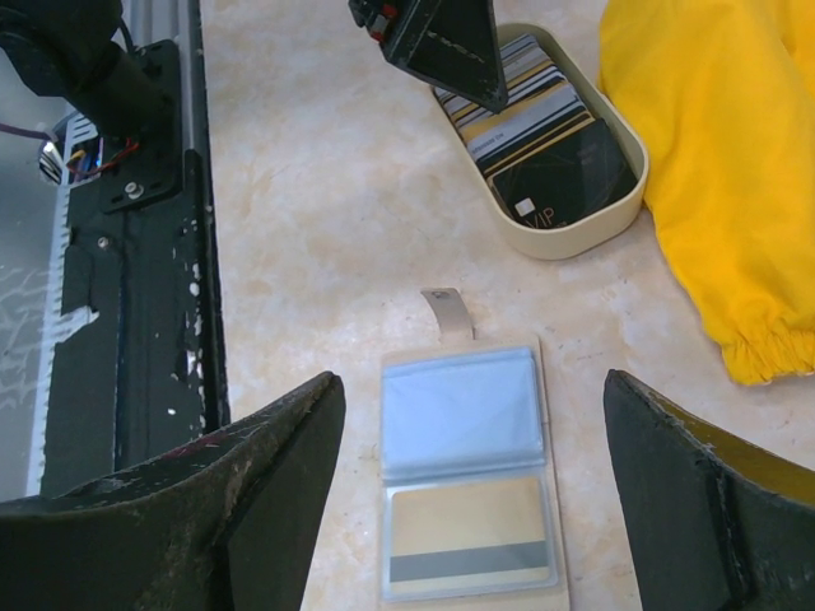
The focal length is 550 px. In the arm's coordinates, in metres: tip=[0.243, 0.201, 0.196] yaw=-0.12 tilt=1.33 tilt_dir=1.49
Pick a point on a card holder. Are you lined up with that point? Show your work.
Card holder: pixel (597, 219)
Where the gripper would land if it went straight down: (526, 486)
Gap right in the picture: about 0.051 m
Gap up in the picture: about 0.147 m
Picture right, in the arm's axes = (cos(yaw), sin(yaw)) = (cos(-0.12), sin(-0.12)) = (0.993, -0.120)
Picture up, in the arm's axes = (-sin(yaw), cos(yaw)) = (0.120, 0.993)
Move = gap right * picture right + gap up * picture up = 0.051 * (0.993, -0.120) + 0.147 * (0.120, 0.993) = (0.068, 0.140) m
New position = tip + move = (0.243, 0.201) + (0.068, 0.140) = (0.311, 0.341) m
Length of the move = sqrt(0.068^2 + 0.140^2) = 0.156 m
Lined up (within 0.02 m)? 0.156 >= 0.02, so no
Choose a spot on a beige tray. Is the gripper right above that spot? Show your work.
Beige tray: pixel (553, 245)
Where the gripper would land if it went straight down: (526, 486)
Gap right in the picture: about 0.023 m
Gap up in the picture: about 0.139 m
Picture right, in the arm's axes = (cos(yaw), sin(yaw)) = (cos(-0.12), sin(-0.12)) = (0.993, -0.120)
Picture up, in the arm's axes = (-sin(yaw), cos(yaw)) = (0.120, 0.993)
Move = gap right * picture right + gap up * picture up = 0.023 * (0.993, -0.120) + 0.139 * (0.120, 0.993) = (0.040, 0.135) m
New position = tip + move = (0.243, 0.201) + (0.040, 0.135) = (0.283, 0.336) m
Length of the move = sqrt(0.040^2 + 0.135^2) = 0.141 m
Lined up (within 0.02 m)? 0.141 >= 0.02, so no
